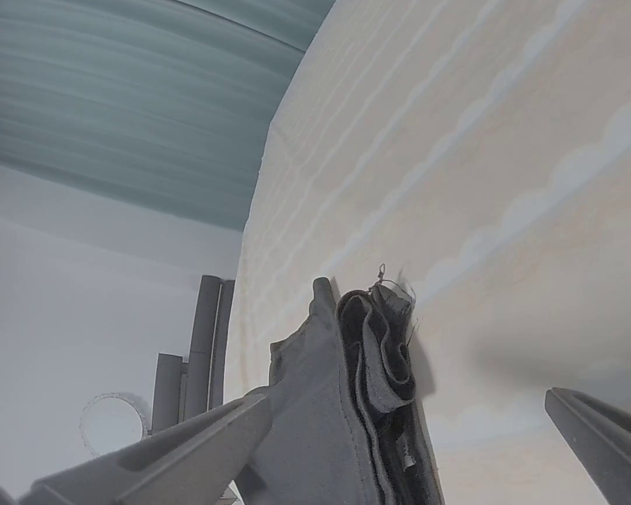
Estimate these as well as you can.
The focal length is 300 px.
[request] I'd like the distance from the camera to the spot at (x=586, y=452). I need it in m. A rough figure will do. Format: JSON
[reply] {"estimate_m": 0.05}
[request] In this photo, does the spot at (x=225, y=420) lie less than 0.05 metres from the point the shot was taken from? Format: JSON
[reply] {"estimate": false}
[request] Work out how far the spot at (x=507, y=100) is from the camera's viewpoint. I need it in m. A rough figure will do. Format: JSON
[reply] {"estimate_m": 0.12}
[request] How far apart are the spot at (x=175, y=132) and the spot at (x=586, y=452) in real space, point to point in m? A rough figure will do. Format: JSON
[reply] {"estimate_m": 2.21}
[request] Give the depth of the spot at (x=578, y=425) relative to the camera. I need it in m. A rough figure will do. Format: JSON
[reply] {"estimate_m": 0.05}
